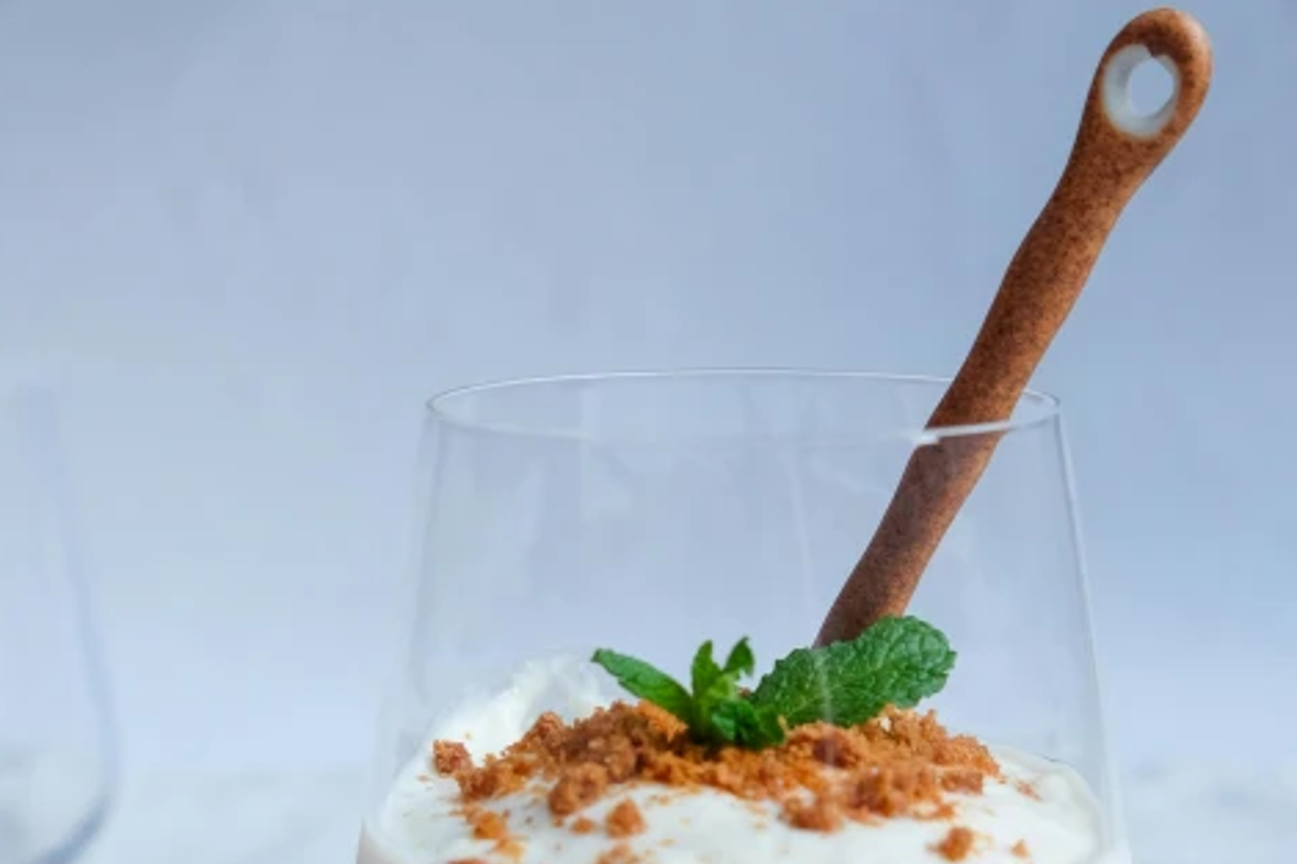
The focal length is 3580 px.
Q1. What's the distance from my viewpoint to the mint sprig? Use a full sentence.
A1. The camera's distance to the mint sprig comes out to 15.9 in.

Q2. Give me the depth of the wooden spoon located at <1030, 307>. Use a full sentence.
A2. The wooden spoon located at <1030, 307> appears at a camera distance of 16.1 in.

